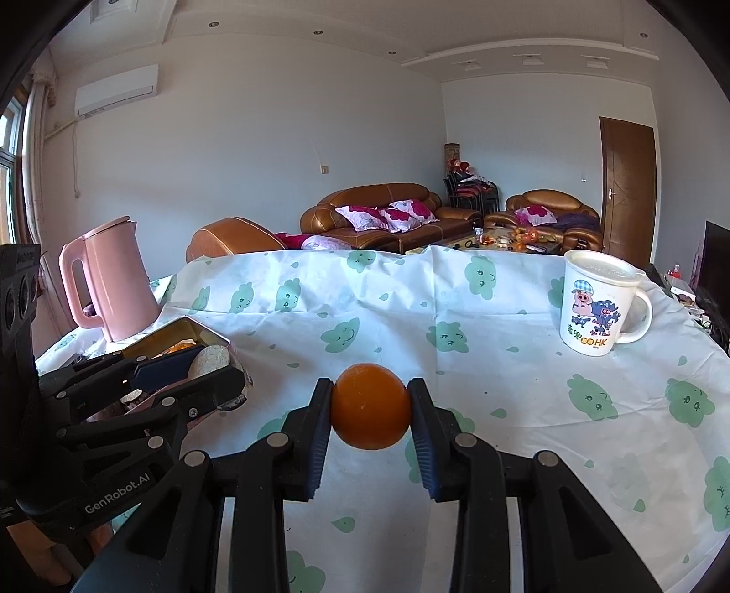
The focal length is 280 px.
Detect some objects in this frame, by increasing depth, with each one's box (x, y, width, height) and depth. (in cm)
1. white cartoon mug: [560, 250, 93, 106]; 20.0 cm
2. brown leather sofa: [186, 217, 100, 45]; 128.8 cm
3. pink and white pillow: [302, 235, 51, 15]; 150.2 cm
4. pink and white pillow: [335, 206, 54, 26]; 245.9 cm
5. brown leather sofa: [300, 183, 182, 71]; 251.3 cm
6. pink and white pillow: [379, 208, 44, 25]; 268.3 cm
7. pink and white pillow: [514, 205, 43, 21]; 275.2 cm
8. brown leather sofa: [484, 189, 119, 65]; 278.2 cm
9. pink and white pillow: [389, 200, 49, 24]; 298.8 cm

